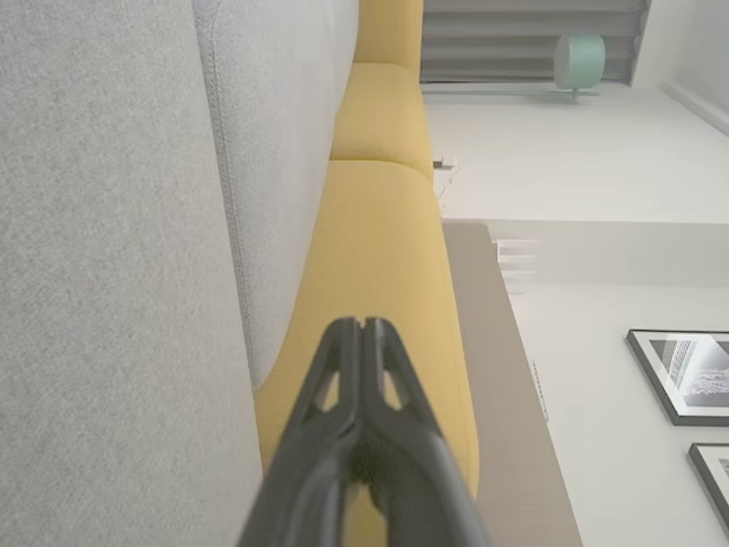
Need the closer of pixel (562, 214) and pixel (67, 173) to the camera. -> pixel (67, 173)
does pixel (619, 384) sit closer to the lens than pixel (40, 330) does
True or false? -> false
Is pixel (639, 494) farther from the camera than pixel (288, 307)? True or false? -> true
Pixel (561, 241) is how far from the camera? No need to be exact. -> approx. 7ft
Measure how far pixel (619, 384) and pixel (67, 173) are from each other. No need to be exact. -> approx. 6ft
